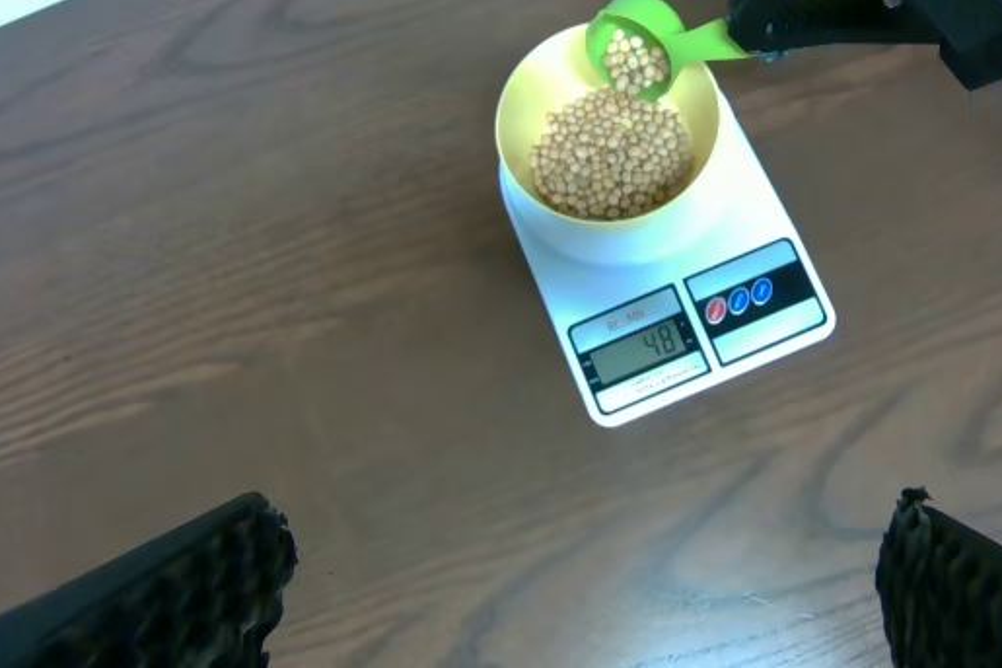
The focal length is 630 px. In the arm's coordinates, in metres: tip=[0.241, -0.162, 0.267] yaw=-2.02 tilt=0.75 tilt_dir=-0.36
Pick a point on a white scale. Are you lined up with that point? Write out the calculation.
White scale: pixel (742, 306)
Spot straight below the gripper: (626, 517)
Gap right in the picture ≈ 0.068 m
Gap up in the picture ≈ 0.115 m
Picture right, in the arm's axes = (cos(yaw), sin(yaw)) = (cos(-2.02), sin(-2.02)) = (-0.434, -0.901)
Picture up, in the arm's axes = (-sin(yaw), cos(yaw)) = (0.901, -0.434)
Move = gap right * picture right + gap up * picture up = 0.068 * (-0.434, -0.901) + 0.115 * (0.901, -0.434) = (0.074, -0.111) m
New position = tip + move = (0.241, -0.162) + (0.074, -0.111) = (0.315, -0.273) m
Length of the move = sqrt(0.074^2 + (-0.111)^2) = 0.133 m
Lined up (within 0.02 m)? 0.133 >= 0.02, so no
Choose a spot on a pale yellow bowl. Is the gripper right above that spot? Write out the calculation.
Pale yellow bowl: pixel (615, 147)
Spot straight below the gripper: (626, 517)
Gap right in the picture ≈ -0.002 m
Gap up in the picture ≈ 0.203 m
Picture right, in the arm's axes = (cos(yaw), sin(yaw)) = (cos(-2.02), sin(-2.02)) = (-0.434, -0.901)
Picture up, in the arm's axes = (-sin(yaw), cos(yaw)) = (0.901, -0.434)
Move = gap right * picture right + gap up * picture up = -0.002 * (-0.434, -0.901) + 0.203 * (0.901, -0.434) = (0.184, -0.086) m
New position = tip + move = (0.241, -0.162) + (0.184, -0.086) = (0.425, -0.248) m
Length of the move = sqrt(0.184^2 + (-0.086)^2) = 0.203 m
Lined up (within 0.02 m)? 0.203 >= 0.02, so no
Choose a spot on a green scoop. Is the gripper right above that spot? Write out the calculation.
Green scoop: pixel (635, 51)
Spot straight below the gripper: (626, 517)
Gap right in the picture ≈ 0.009 m
Gap up in the picture ≈ 0.191 m
Picture right, in the arm's axes = (cos(yaw), sin(yaw)) = (cos(-2.02), sin(-2.02)) = (-0.434, -0.901)
Picture up, in the arm's axes = (-sin(yaw), cos(yaw)) = (0.901, -0.434)
Move = gap right * picture right + gap up * picture up = 0.009 * (-0.434, -0.901) + 0.191 * (0.901, -0.434) = (0.168, -0.091) m
New position = tip + move = (0.241, -0.162) + (0.168, -0.091) = (0.409, -0.253) m
Length of the move = sqrt(0.168^2 + (-0.091)^2) = 0.191 m
Lined up (within 0.02 m)? 0.191 >= 0.02, so no
